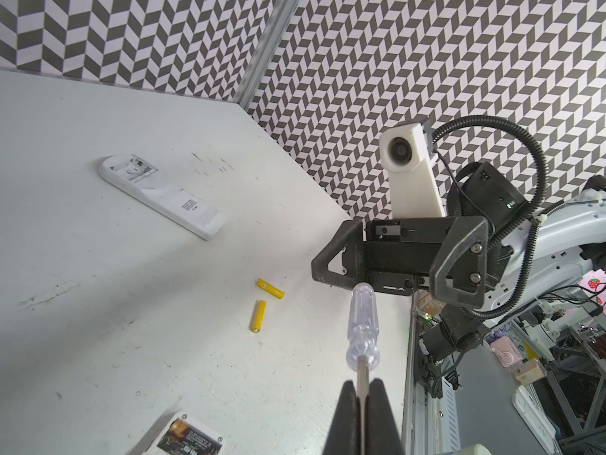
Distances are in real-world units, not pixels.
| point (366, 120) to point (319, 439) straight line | 69.8 cm. |
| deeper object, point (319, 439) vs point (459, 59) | Point (459, 59). |
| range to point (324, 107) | 76.3 cm. |
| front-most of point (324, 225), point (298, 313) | Point (298, 313). |
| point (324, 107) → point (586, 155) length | 68.5 cm. |
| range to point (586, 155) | 52.4 cm. |
